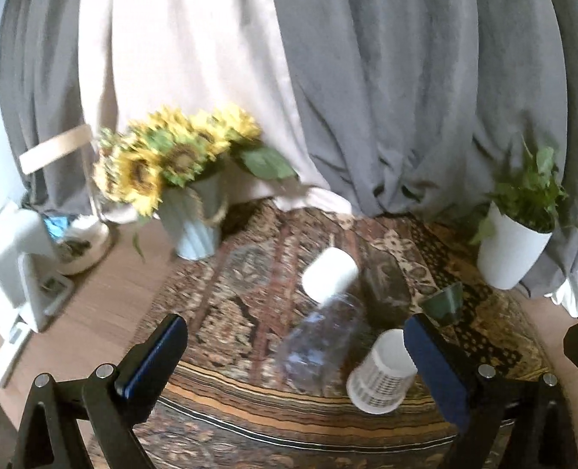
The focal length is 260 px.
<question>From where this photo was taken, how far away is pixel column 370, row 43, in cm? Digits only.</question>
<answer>33.4</answer>
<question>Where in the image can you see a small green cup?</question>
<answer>column 444, row 303</answer>
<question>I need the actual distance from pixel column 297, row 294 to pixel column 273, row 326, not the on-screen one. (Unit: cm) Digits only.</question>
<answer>7.3</answer>
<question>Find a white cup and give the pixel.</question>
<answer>column 380, row 372</answer>
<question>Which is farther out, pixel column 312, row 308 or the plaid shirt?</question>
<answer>Not in frame.</answer>
